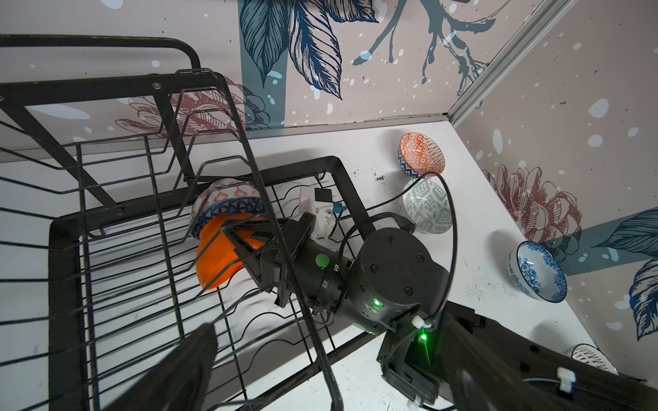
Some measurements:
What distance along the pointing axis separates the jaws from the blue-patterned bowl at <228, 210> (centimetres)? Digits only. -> 20.3
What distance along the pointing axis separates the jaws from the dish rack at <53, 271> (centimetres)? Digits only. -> 14.7
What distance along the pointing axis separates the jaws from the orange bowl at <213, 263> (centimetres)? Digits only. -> 15.7
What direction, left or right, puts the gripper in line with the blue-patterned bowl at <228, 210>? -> left
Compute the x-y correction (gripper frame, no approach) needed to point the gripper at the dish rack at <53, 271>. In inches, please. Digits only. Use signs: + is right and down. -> (-12.4, 3.9)
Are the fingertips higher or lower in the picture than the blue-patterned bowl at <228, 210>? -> lower
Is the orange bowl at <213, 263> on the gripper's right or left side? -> left
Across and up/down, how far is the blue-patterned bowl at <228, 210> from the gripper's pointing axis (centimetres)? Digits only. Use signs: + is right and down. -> (-12.6, 5.7)
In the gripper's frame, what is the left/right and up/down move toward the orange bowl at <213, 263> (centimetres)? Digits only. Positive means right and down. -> (-13.4, 9.9)
